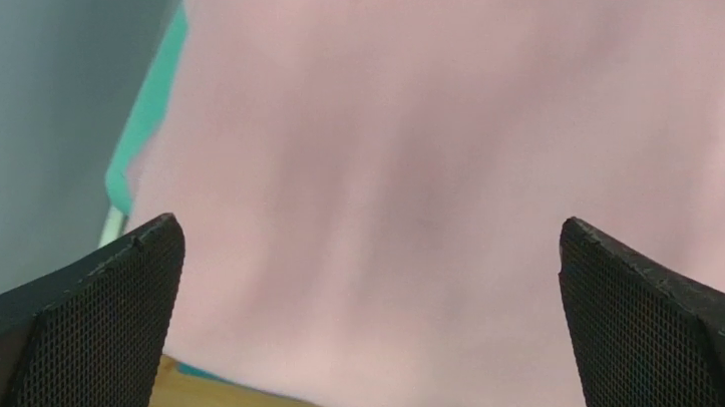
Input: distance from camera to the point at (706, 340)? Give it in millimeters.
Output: Roughly 84 millimeters.
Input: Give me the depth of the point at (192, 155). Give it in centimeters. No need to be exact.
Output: I'd estimate 24 centimeters.
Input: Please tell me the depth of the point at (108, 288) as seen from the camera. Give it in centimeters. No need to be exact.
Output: I'd estimate 11 centimeters.
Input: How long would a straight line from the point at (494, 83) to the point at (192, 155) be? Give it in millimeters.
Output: It's about 113 millimeters.
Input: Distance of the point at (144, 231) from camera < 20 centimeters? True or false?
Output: true
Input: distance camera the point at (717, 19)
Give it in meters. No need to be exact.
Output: The point at (717, 19) sits about 0.22 meters away.
